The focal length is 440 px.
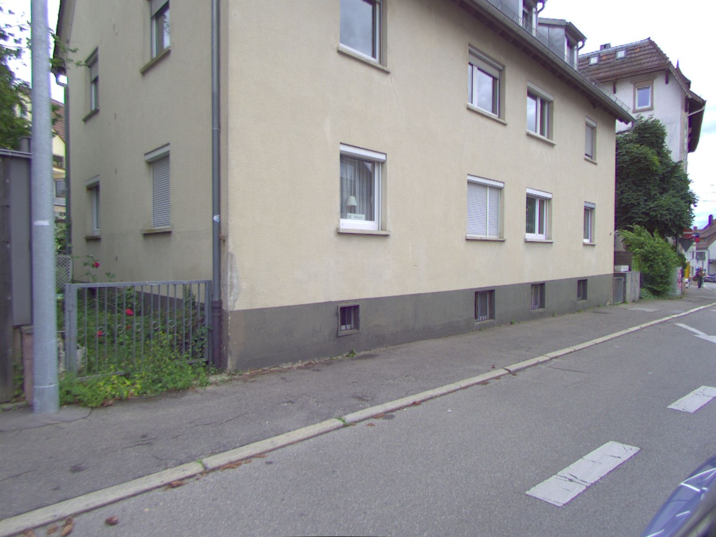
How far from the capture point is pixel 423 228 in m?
8.93

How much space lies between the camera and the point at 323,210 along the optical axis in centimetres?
701

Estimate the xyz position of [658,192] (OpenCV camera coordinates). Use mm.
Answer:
(15708, -3822, 23966)

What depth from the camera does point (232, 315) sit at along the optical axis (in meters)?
5.91

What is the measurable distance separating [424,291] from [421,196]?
1832mm

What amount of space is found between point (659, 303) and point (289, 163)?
17777 mm

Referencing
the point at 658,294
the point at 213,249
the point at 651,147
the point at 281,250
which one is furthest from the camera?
the point at 651,147

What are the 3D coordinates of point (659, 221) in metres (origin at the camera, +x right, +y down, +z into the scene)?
(15.65, -2.35, 23.84)

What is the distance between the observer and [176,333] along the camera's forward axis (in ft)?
19.6

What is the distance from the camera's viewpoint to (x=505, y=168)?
1127 centimetres

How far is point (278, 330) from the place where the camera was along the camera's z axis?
253 inches

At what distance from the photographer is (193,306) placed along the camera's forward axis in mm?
6553

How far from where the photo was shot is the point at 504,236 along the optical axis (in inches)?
442

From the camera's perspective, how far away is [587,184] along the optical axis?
15.5 m

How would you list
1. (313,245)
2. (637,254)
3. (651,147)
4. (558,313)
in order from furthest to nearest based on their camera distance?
(637,254)
(651,147)
(558,313)
(313,245)

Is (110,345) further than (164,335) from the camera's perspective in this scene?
Yes

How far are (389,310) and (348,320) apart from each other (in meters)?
0.82

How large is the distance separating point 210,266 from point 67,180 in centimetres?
851

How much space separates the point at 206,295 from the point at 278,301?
1014mm

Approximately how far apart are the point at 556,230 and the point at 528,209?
1988 millimetres

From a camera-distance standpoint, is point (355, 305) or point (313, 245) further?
point (355, 305)

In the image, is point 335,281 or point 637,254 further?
point 637,254

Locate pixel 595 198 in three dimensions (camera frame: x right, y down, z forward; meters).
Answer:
(8.37, -2.40, 16.09)
